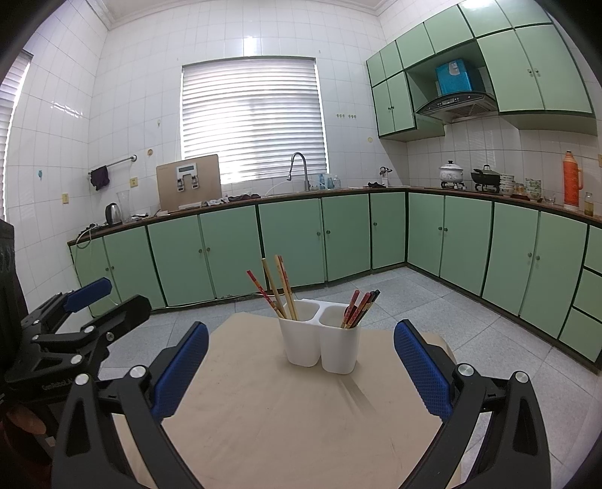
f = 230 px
Using depth, how far is pixel x=125, y=179 from pixel x=365, y=210?
Answer: 2.34 meters
If I drew a straight line from pixel x=154, y=288 to pixel x=147, y=98, how long would it be?
Answer: 1.91 meters
Need depth of pixel x=154, y=288 from the camera.
Answer: 1.59 meters
Estimate depth: pixel x=365, y=210.
Answer: 1.90 meters
Judging from the image, how far is pixel x=354, y=96 from pixel x=171, y=106?
Answer: 1.98 meters
How far is pixel x=354, y=96 from me, looking through this camera?
Answer: 2.14 meters
How far does the camera sit from pixel x=125, y=179?
Answer: 1.72 meters
I want to know how far pixel x=147, y=98 is from the camera.
Answer: 1.54 meters
